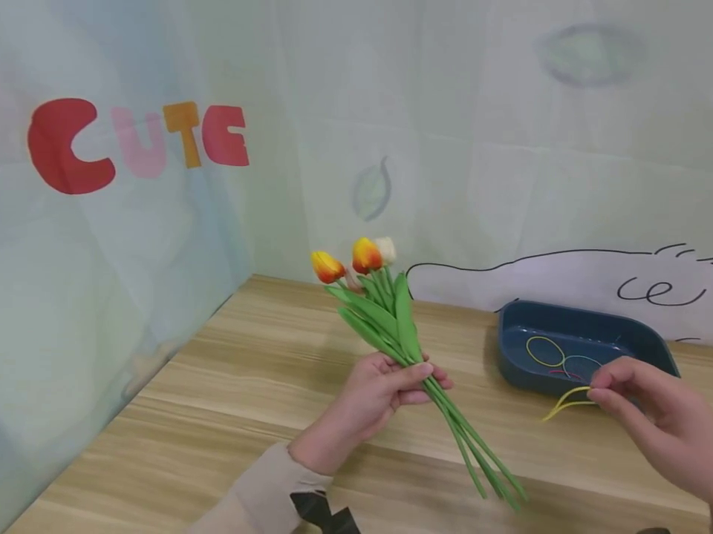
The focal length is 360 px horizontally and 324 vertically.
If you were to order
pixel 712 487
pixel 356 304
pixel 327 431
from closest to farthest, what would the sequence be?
pixel 712 487 < pixel 327 431 < pixel 356 304

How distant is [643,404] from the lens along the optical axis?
27.3 cm

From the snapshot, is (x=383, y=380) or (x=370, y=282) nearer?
(x=383, y=380)

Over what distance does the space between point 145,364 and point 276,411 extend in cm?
19.9

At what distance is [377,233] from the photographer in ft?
2.026

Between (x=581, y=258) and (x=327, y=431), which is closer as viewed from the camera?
(x=327, y=431)

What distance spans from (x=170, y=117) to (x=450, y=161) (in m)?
0.371

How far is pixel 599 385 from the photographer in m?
0.266

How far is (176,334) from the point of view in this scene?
58.3 centimetres

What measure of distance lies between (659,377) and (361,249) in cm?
28.2

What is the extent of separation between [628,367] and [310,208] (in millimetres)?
505

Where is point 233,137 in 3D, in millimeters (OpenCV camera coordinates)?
(-184, -219, 578)

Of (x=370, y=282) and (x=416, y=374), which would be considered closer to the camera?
(x=416, y=374)

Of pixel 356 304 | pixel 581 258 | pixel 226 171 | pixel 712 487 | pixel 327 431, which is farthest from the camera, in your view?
pixel 226 171

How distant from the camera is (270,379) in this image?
0.538m

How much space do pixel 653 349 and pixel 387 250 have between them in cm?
44.3

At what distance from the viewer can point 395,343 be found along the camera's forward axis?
0.373 meters

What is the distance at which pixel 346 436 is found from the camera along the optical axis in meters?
0.332

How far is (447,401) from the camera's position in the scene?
35.3cm

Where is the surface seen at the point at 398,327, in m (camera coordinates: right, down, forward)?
(0.045, 0.070, 0.372)

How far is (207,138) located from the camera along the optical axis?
1.860 ft

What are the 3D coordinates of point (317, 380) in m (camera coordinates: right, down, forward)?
(-0.054, 0.182, 0.533)

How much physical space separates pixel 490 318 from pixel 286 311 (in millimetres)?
363
